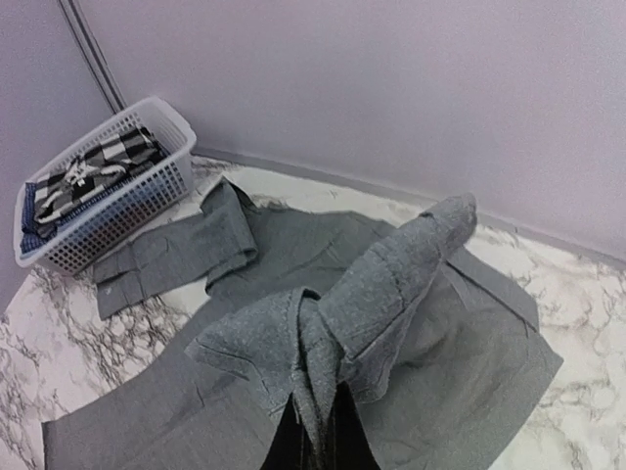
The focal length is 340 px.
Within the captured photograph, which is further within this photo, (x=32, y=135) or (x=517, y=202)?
(x=32, y=135)

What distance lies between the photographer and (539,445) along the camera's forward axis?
9.89 inches

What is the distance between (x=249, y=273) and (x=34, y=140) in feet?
1.74

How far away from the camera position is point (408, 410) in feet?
1.01

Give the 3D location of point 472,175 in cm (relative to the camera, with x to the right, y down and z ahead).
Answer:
(22.6, -7.6, 41.3)

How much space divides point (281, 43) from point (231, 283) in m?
0.32

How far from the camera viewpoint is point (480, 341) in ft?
1.05

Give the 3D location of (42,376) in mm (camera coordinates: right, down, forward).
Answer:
(-399, 219, 372)

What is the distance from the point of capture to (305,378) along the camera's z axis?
8.6 centimetres

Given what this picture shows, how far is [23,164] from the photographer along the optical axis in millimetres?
499

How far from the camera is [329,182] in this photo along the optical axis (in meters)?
0.52

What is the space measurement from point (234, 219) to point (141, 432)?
0.30 metres

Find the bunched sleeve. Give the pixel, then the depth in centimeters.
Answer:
(391,284), 10.6 centimeters

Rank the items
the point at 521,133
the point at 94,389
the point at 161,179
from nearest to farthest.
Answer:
the point at 521,133 → the point at 94,389 → the point at 161,179

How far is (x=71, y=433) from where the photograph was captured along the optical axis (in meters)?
0.32

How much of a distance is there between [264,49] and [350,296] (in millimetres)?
412

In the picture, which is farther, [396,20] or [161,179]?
[161,179]

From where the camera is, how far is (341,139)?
47.6cm
